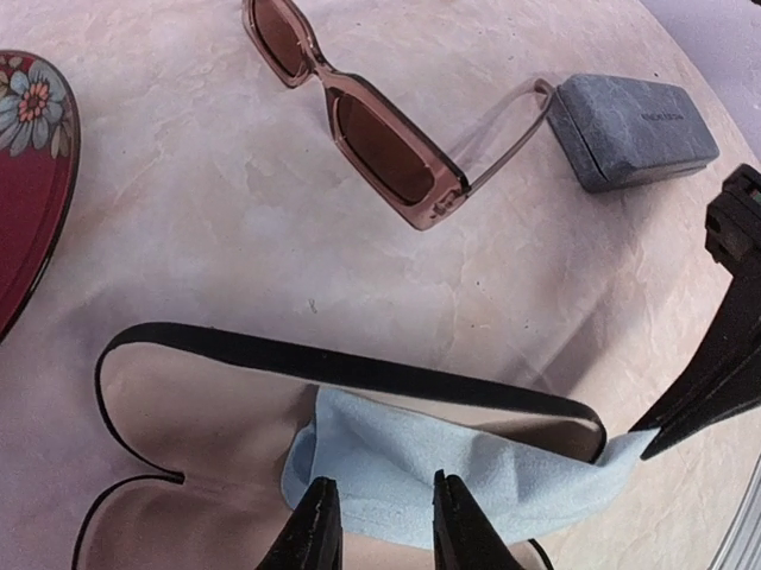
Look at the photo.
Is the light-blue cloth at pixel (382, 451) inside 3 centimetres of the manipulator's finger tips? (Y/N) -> Y
